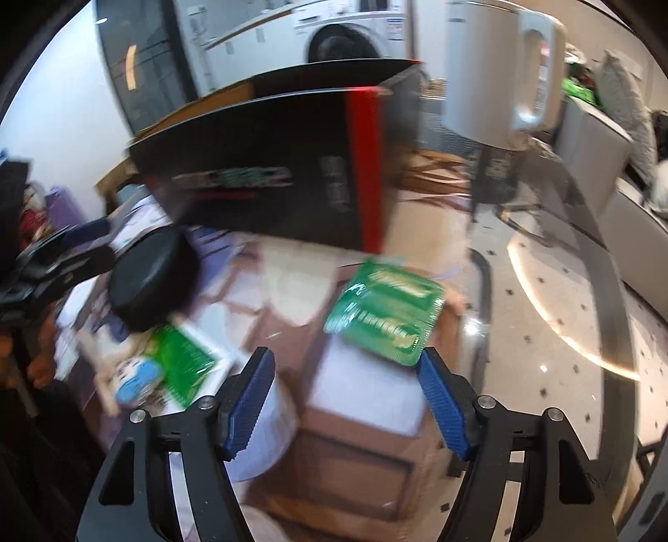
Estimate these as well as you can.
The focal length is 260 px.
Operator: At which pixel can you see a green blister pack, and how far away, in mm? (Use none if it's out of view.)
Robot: (385, 313), 128 millimeters
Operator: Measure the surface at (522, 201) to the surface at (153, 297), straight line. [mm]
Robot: 1189
